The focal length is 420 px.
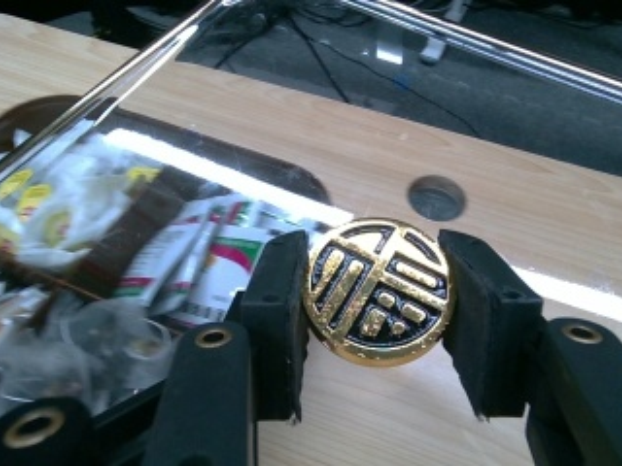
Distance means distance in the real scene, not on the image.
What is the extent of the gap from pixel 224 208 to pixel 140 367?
0.375 feet

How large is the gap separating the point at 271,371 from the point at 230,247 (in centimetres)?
19.7

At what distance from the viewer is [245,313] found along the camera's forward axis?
0.235 feet

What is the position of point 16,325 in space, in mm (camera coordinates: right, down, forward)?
(-154, 48, 230)

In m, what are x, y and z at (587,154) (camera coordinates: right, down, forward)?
(0.857, -0.244, 1.249)

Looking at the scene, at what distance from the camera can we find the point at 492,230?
1.069 feet

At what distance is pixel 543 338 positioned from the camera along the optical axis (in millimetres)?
67

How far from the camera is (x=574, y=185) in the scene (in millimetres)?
352

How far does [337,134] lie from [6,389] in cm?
29.7

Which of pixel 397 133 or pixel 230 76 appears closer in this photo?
pixel 397 133

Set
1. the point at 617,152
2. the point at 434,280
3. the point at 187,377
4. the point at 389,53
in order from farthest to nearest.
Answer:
the point at 389,53
the point at 617,152
the point at 434,280
the point at 187,377

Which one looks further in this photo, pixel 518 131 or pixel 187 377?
pixel 518 131

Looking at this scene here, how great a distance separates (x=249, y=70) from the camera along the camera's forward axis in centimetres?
149.3

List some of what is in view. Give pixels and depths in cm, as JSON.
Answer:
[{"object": "round black-and-gold knob", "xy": [378, 284], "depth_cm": 8.6}]

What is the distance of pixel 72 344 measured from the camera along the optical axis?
0.730 feet

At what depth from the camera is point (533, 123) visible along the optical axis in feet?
4.366

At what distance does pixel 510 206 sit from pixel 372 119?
150mm

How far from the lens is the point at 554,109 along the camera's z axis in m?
1.365
